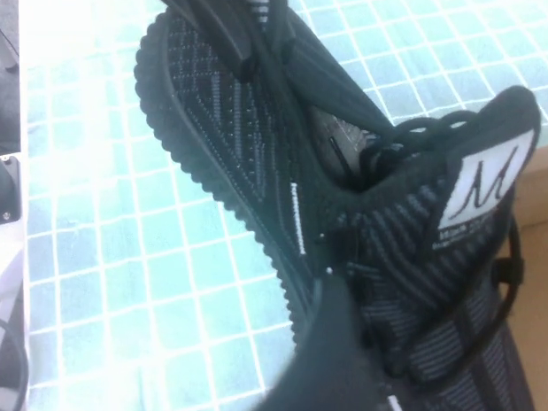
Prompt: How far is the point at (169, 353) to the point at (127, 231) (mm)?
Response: around 134mm

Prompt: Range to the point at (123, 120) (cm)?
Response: around 61.0cm

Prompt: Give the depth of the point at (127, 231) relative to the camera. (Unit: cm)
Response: around 53.2cm

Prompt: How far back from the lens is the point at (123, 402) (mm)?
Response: around 444mm

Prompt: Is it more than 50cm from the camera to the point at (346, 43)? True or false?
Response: true

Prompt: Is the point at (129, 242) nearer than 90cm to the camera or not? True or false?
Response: true

